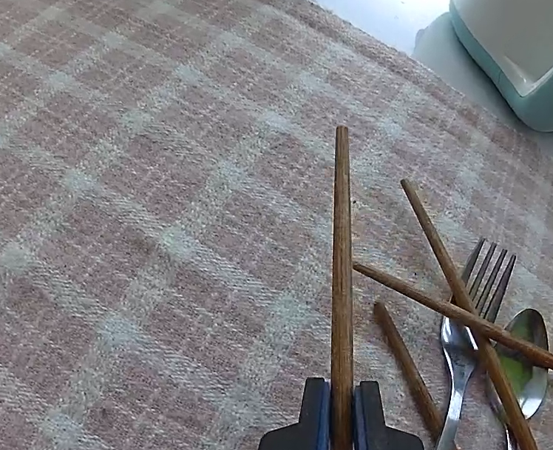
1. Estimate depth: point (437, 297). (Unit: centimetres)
18.3
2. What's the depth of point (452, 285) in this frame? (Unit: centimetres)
18.2
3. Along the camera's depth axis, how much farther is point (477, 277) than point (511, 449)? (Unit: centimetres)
3.9
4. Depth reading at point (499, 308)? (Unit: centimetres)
18.4
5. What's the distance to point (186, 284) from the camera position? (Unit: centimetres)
16.0
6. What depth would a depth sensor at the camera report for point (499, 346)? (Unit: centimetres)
17.3
